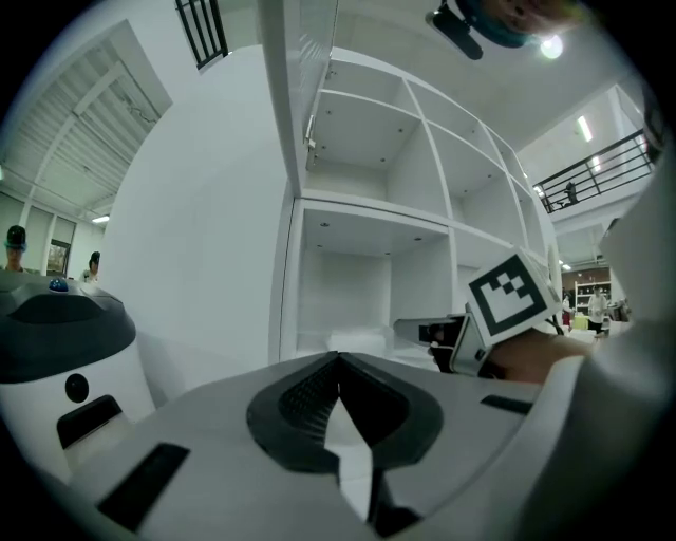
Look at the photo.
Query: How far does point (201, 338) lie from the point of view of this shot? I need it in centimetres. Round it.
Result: It's roughly 39 centimetres from the lens.
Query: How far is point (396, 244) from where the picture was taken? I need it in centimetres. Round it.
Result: Maybe 34 centimetres.
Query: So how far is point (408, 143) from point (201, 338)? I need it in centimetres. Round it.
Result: That's roughly 87 centimetres.
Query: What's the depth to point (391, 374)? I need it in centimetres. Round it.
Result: About 7 centimetres from the camera.
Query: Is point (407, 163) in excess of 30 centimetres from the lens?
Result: Yes.
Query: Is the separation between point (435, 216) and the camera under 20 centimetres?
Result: No.
